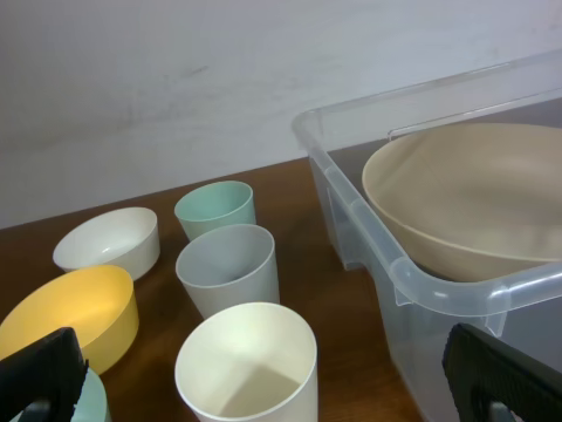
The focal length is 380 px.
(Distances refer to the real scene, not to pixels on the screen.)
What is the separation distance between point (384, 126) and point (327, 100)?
0.752 ft

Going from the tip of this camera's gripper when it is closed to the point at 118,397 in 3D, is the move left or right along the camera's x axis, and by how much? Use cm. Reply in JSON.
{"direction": "left", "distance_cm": 12.4}

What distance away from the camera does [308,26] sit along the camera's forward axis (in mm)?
539

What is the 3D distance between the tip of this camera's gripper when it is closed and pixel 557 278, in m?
0.113

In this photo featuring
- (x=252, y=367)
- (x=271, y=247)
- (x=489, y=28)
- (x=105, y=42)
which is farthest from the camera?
(x=489, y=28)

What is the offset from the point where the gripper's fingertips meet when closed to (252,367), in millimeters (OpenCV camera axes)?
(-15, 69, 154)

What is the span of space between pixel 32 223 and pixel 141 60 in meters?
0.328

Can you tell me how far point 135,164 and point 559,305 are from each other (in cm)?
57.5

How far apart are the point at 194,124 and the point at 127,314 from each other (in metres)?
0.346

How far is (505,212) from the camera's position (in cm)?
35.1

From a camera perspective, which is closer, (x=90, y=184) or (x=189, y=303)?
(x=189, y=303)

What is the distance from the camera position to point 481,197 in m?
0.365

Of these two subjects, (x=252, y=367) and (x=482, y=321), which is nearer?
(x=482, y=321)

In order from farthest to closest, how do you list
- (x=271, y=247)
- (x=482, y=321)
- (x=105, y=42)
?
(x=105, y=42)
(x=271, y=247)
(x=482, y=321)

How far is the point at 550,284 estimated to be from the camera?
13.9 cm

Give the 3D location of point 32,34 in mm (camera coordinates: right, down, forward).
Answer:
(-338, -239, 499)

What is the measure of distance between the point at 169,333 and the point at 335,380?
157mm

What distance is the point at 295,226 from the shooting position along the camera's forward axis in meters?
0.456

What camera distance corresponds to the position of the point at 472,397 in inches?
3.39

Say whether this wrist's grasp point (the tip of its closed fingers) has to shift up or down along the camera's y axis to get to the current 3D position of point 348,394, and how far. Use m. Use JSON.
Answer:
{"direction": "down", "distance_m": 0.092}

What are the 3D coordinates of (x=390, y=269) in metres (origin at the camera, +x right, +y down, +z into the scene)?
(0.045, 0.024, 0.159)

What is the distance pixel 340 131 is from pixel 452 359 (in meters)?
0.306

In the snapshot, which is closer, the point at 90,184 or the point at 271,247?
the point at 271,247

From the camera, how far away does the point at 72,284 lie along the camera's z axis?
371 millimetres

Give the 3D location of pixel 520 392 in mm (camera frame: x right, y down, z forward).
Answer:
(44, 33, 71)

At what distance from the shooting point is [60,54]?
0.515m

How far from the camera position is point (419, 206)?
36.0cm
